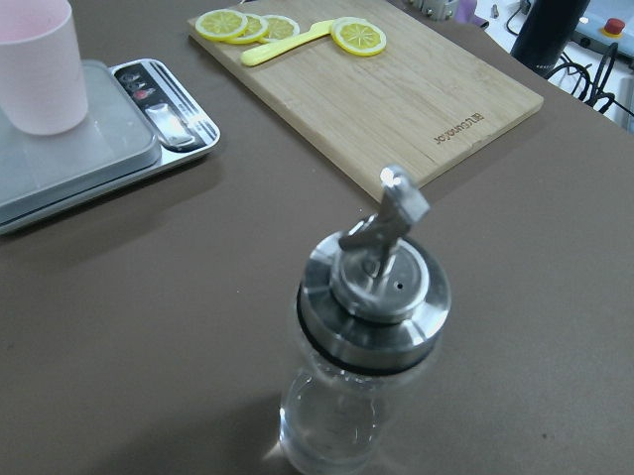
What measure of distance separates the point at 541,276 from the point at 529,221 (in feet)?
0.186

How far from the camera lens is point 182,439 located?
272 millimetres

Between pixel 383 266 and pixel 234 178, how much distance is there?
280mm

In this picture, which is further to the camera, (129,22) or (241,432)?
(129,22)

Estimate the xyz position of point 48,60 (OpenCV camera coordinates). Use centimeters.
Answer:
(-18.1, -11.9, 30.7)

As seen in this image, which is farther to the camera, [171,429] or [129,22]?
[129,22]

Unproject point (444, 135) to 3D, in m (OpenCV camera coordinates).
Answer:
(0.121, -0.097, 0.434)

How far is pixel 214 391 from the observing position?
0.953 feet

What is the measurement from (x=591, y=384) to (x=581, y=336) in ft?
0.118

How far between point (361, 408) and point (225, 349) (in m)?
0.141

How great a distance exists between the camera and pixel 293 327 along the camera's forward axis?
170 mm

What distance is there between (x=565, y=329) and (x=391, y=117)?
0.240 m

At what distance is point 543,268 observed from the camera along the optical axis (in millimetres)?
371

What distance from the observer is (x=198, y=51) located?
51.1 cm

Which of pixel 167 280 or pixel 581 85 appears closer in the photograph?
pixel 167 280

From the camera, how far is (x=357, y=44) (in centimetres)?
50.1

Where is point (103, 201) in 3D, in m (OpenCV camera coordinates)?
(-0.174, -0.029, 0.374)

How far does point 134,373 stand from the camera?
29.3 cm

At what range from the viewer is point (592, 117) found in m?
0.498

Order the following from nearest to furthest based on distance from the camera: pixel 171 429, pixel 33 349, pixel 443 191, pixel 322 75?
pixel 171 429, pixel 33 349, pixel 443 191, pixel 322 75

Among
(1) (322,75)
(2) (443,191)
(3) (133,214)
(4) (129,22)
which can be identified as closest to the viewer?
(3) (133,214)

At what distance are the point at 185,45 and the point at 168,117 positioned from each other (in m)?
0.154

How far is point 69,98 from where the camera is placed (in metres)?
0.344
